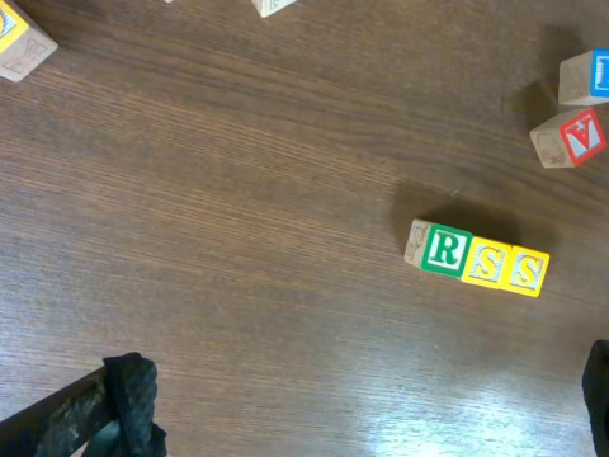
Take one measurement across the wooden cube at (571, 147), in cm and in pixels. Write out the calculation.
Actual size ≈ 3.9 cm
Edge pixels: (559, 114), (579, 165)
Size in pixels = sqrt((579 - 559)^2 + (165 - 114)^2) = 55 px
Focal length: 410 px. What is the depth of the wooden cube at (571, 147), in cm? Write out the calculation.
Depth = focal length * actual size / size in pixels = 410 * 3.9 / 55 = 29.1 cm
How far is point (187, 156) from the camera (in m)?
0.25
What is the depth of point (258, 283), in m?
0.27
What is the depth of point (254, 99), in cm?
25.3
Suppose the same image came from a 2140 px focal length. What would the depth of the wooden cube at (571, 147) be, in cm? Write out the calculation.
Depth = focal length * actual size / size in pixels = 2140 * 3.9 / 55 = 151.7 cm
